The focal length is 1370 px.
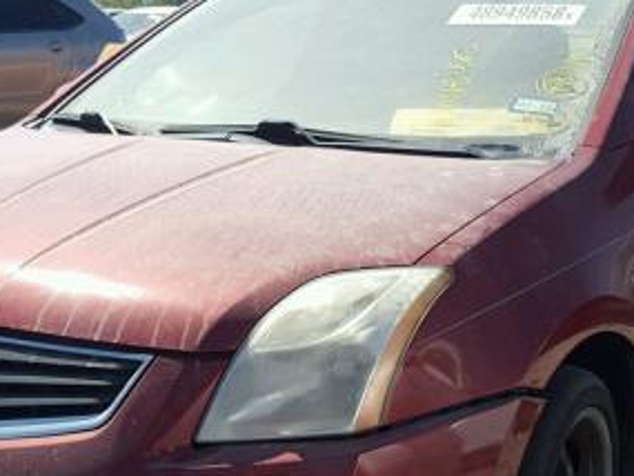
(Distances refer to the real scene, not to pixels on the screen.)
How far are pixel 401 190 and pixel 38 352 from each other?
89 cm

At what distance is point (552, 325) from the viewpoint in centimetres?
274

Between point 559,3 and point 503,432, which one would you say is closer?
point 503,432

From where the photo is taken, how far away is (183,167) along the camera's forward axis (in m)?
3.19

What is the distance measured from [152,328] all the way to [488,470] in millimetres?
682

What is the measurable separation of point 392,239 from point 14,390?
2.55ft

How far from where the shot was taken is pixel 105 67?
165 inches

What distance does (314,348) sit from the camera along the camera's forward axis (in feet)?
8.04

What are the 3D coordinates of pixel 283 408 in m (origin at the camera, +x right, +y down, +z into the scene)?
(-0.06, 0.30, 2.40)

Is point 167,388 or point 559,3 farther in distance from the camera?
point 559,3

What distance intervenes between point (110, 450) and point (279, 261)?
0.49 m

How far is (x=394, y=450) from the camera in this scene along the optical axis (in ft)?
7.86

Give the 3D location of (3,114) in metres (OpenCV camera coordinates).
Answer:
(-2.36, -0.93, 10.28)

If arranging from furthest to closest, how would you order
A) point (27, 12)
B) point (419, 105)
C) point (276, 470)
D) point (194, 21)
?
point (27, 12) > point (194, 21) > point (419, 105) > point (276, 470)

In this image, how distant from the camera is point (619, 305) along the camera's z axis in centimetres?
301

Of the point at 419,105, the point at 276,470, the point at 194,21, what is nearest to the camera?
the point at 276,470

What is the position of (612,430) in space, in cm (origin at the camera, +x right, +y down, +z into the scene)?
(67, 43, 310)

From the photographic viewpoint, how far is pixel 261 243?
2.67 m

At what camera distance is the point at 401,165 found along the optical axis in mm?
3126

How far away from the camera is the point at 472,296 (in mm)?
2603

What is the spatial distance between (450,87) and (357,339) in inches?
46.0

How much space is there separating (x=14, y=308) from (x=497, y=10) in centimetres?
171

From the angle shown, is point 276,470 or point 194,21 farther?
point 194,21
